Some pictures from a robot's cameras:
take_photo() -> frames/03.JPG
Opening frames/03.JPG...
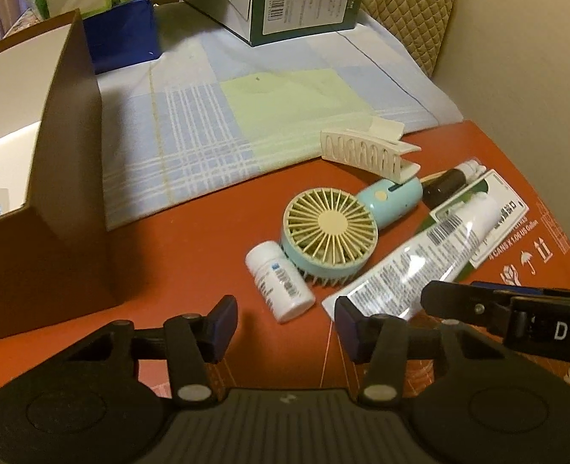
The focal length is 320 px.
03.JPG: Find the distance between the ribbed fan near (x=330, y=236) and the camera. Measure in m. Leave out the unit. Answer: 0.199
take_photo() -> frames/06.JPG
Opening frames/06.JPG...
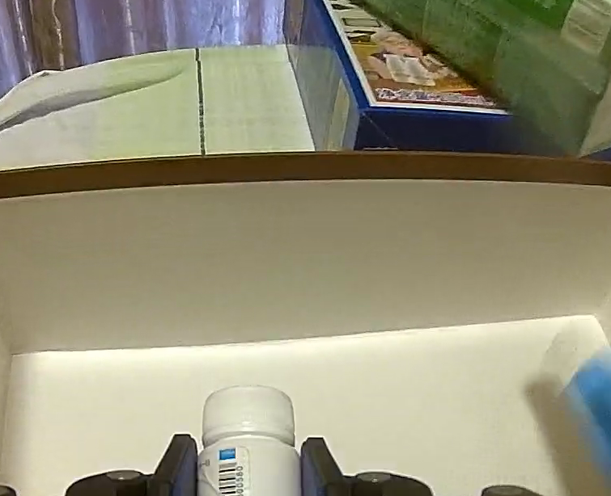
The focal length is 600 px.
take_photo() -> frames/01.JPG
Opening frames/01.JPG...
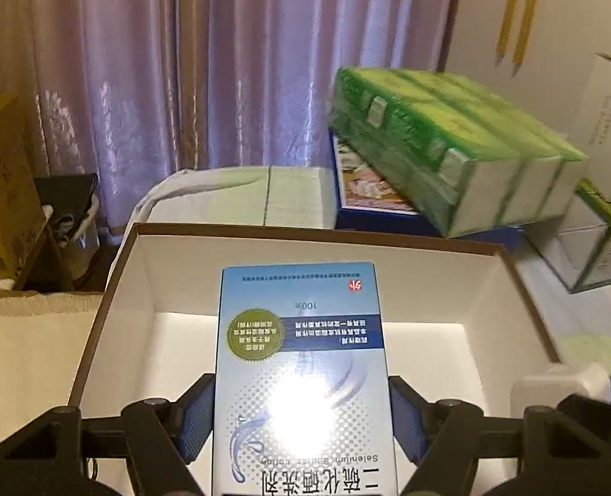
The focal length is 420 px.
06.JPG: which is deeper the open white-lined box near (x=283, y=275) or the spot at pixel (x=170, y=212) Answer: open white-lined box near (x=283, y=275)
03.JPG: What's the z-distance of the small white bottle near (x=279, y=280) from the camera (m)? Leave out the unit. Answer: 0.187
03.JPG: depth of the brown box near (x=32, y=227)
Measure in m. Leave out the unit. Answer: 0.100
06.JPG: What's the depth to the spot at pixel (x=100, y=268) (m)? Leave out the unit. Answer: 0.242
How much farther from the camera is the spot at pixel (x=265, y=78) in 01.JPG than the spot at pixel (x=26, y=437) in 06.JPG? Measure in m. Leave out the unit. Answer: 1.059
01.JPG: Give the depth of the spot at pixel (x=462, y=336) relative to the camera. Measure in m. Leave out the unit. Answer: 0.426
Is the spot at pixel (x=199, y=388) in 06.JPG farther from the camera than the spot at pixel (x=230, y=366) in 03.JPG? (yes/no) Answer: yes
